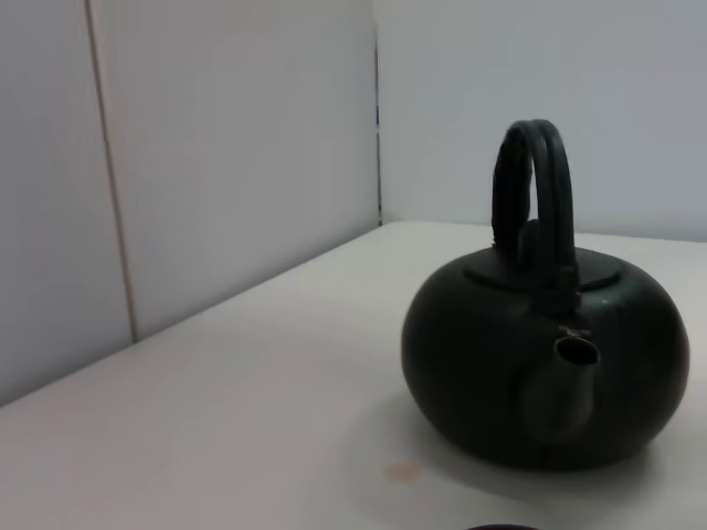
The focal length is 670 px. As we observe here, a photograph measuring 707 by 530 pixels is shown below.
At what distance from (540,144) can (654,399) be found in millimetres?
119

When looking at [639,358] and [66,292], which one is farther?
[66,292]

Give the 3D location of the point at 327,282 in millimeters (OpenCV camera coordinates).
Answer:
(-17, 13, 613)

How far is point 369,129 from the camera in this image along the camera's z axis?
0.781 m

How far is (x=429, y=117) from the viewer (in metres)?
0.774

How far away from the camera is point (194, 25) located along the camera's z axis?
515 millimetres

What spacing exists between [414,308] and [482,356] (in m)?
0.053

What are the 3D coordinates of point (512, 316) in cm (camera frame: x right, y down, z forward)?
(7.0, 2.1, 28.4)

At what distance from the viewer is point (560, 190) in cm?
27.3

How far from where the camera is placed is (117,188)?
46.7cm

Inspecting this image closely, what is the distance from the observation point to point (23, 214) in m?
0.409

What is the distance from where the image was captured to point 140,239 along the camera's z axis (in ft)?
1.610

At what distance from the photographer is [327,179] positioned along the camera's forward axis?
0.710 metres

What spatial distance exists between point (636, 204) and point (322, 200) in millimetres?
326

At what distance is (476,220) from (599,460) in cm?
51.5

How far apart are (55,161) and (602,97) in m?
0.523

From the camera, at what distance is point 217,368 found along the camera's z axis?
0.444 meters

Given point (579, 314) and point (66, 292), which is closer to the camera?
point (579, 314)

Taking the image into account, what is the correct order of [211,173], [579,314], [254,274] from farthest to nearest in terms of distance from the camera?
[254,274], [211,173], [579,314]

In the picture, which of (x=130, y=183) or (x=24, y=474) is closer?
(x=24, y=474)

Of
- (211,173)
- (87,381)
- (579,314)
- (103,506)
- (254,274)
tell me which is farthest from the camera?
(254,274)

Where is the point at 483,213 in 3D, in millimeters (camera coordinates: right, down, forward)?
(160, -63, 783)

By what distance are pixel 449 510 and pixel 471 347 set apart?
71 millimetres
